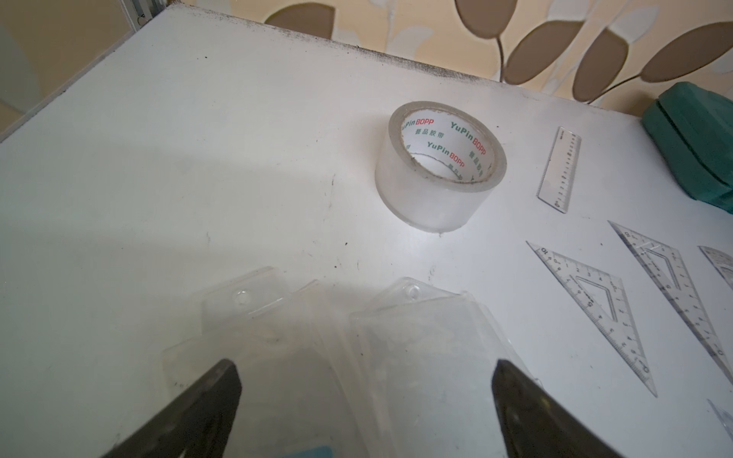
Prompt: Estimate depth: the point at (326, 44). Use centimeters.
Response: 34.9 centimeters from the camera.

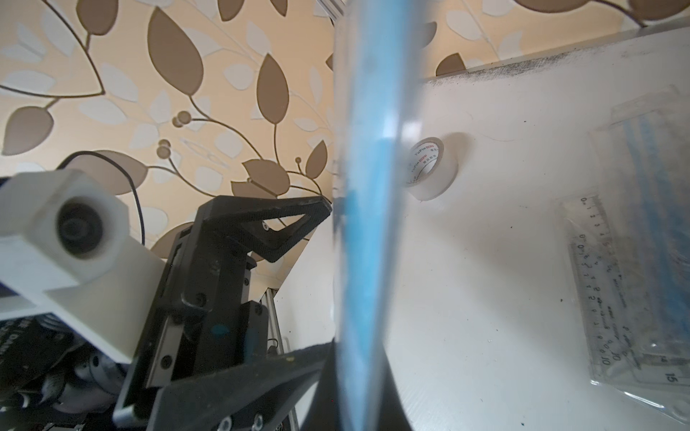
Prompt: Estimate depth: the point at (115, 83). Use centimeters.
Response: 50.5 centimeters from the camera.

